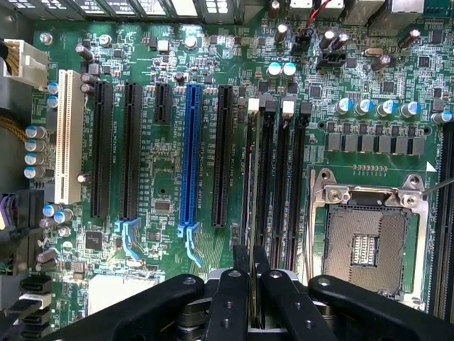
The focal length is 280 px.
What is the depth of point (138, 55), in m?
0.186
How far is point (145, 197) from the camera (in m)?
0.190
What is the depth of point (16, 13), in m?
0.181
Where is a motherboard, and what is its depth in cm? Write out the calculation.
Location: (196, 141)
Edge pixels: (25, 175), (446, 154)
Size in pixels = sqrt((446 - 25)^2 + (175 - 154)^2) = 422 px
Actual size ≈ 27.3 cm
Depth = focal length * actual size / size in pixels = 280 * 27.3 / 422 = 18.1 cm
